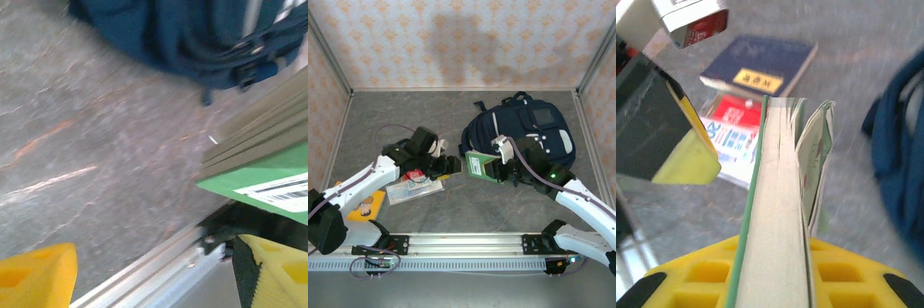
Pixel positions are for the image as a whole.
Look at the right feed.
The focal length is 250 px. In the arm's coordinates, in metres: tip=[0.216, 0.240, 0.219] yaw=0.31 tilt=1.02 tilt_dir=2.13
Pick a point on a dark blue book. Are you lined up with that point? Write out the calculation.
Dark blue book: at (759, 64)
Going straight down, the gripper lands at: (847, 276)
Gap right in the image: about -0.102 m
Gap up in the image: about 0.335 m
Image right, in the arm's axes = (cos(yaw), sin(yaw)) = (cos(0.31), sin(0.31)) = (0.952, 0.305)
Image up, in the arm's axes = (-sin(yaw), cos(yaw)) = (-0.305, 0.952)
Move = gap right * image right + gap up * image up = -0.102 * (0.952, 0.305) + 0.335 * (-0.305, 0.952) = (-0.199, 0.288) m
Target = tip + move = (0.216, 0.240) + (-0.199, 0.288) = (0.017, 0.528) m
Distance to move = sqrt((-0.199)^2 + 0.288^2) = 0.350 m
Lined up (within 0.02 m)? 0.350 >= 0.02, so no
